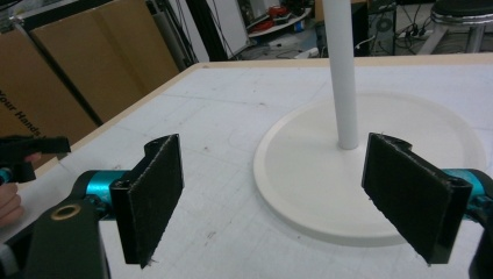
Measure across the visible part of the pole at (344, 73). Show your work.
Real size ≈ 1.8 cm
Edge pixels: (332, 75), (354, 73)
Size in pixels = √((354 − 332)² + (75 − 73)²) = 22 px
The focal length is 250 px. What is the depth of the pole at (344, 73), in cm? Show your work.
Depth = focal length × real size ÷ size in pixels = 250 × 1.8 ÷ 22 = 20.5 cm
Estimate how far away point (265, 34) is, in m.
2.71
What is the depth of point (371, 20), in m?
1.46
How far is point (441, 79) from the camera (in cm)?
31.7
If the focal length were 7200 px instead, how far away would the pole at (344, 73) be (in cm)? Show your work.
Depth = focal length × real size ÷ size in pixels = 7200 × 1.8 ÷ 22 = 589.1 cm
